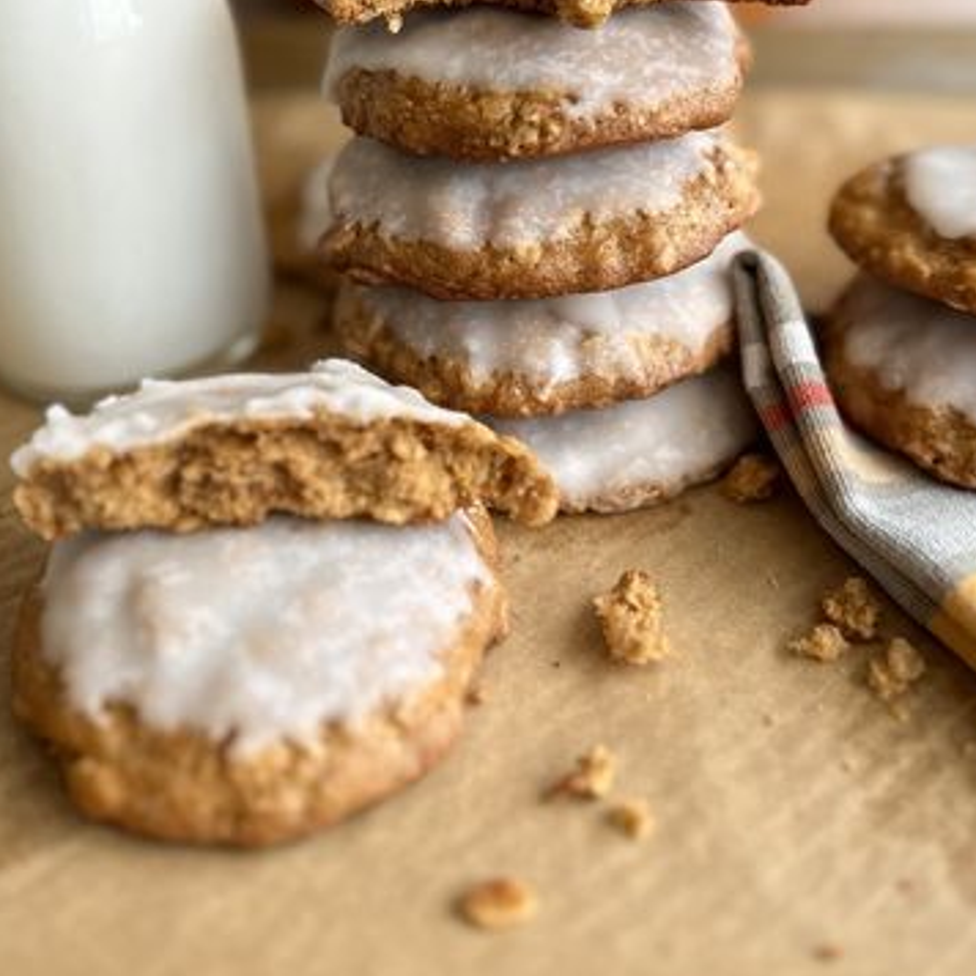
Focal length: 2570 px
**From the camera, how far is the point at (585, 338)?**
44.0 cm

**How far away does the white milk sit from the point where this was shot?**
46.3 cm

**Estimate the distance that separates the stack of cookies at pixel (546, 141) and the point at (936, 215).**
7.5 cm

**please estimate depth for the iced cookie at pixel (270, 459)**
39.5 cm

